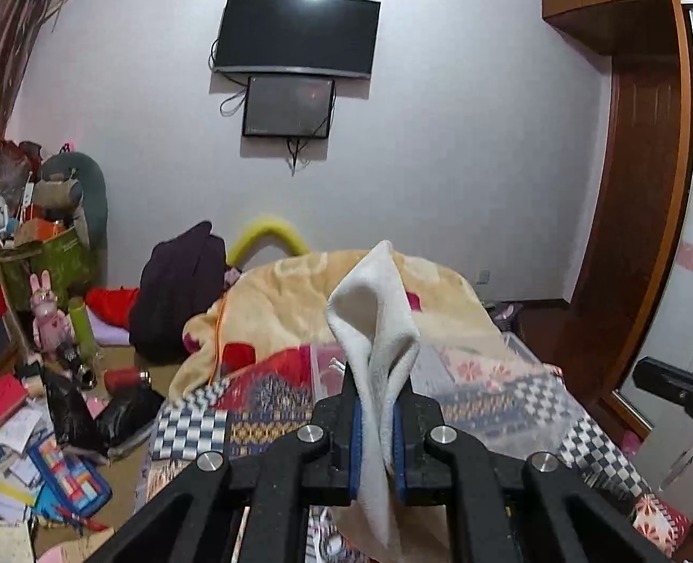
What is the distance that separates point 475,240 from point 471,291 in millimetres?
997

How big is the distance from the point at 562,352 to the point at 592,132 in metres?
1.582

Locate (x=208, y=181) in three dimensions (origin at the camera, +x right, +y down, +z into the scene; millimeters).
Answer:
(-674, -478, 1435)

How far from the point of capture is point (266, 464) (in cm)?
6.8

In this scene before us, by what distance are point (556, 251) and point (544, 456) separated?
2.424 metres

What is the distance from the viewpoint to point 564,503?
0.148ft

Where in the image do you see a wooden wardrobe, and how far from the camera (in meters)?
[639, 200], 1.402 meters

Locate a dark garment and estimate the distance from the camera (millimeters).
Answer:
[181, 296], 770 millimeters

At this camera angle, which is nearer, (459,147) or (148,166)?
(148,166)

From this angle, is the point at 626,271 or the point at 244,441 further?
the point at 626,271

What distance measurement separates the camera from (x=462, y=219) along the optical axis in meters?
1.761

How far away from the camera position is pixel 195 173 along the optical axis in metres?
1.403

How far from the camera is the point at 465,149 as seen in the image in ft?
5.235

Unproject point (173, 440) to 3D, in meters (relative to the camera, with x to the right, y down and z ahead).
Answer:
(-0.192, 0.169, 0.289)

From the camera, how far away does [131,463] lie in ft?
1.560

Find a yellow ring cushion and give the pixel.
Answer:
(264, 229)

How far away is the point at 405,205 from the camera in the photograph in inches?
65.75

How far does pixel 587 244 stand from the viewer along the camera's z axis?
6.335ft

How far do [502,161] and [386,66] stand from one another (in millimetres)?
852

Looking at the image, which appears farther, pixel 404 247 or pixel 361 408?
pixel 404 247
